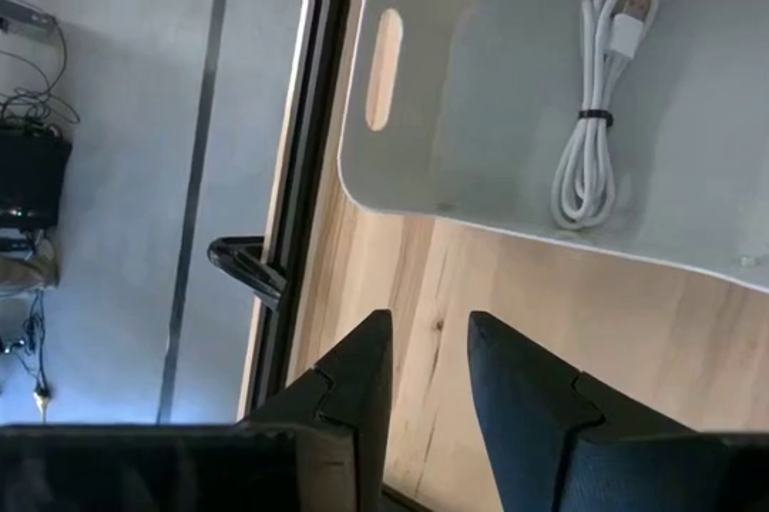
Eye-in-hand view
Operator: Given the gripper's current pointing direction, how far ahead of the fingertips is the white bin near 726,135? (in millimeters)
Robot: 113
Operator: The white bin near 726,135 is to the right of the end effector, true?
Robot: yes
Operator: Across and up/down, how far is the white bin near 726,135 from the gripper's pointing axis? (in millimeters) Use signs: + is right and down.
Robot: [139, -38]
